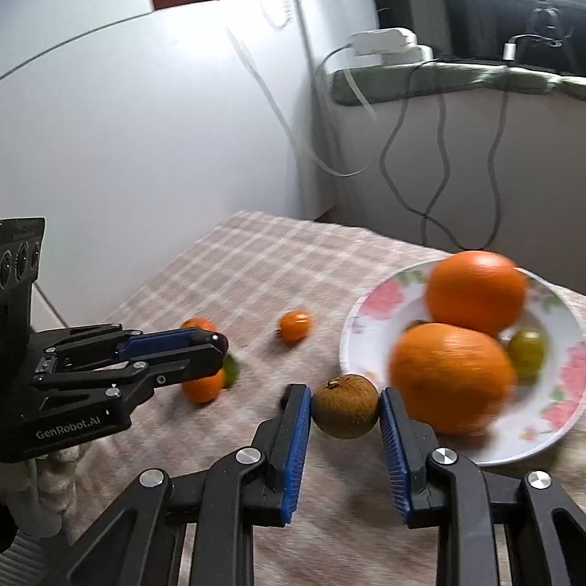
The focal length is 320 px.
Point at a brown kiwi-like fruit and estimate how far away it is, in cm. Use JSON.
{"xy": [346, 404], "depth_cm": 11.4}
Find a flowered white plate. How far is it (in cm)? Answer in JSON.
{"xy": [543, 409], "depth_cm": 16.4}
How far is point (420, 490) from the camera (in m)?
0.071
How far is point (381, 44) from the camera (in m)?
0.436
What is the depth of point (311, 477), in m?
0.182
